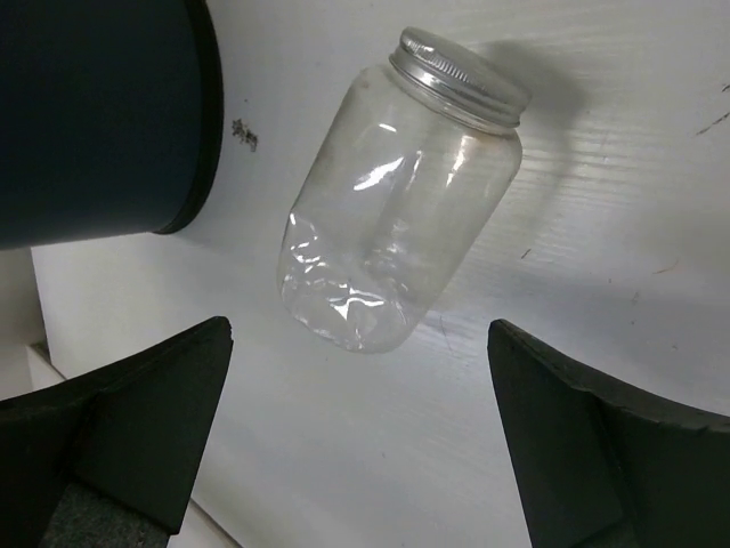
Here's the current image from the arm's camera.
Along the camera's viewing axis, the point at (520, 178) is 19 cm out.
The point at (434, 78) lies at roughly 15 cm from the camera.
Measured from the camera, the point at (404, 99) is 16 cm away.
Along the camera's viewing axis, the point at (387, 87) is 16 cm out.
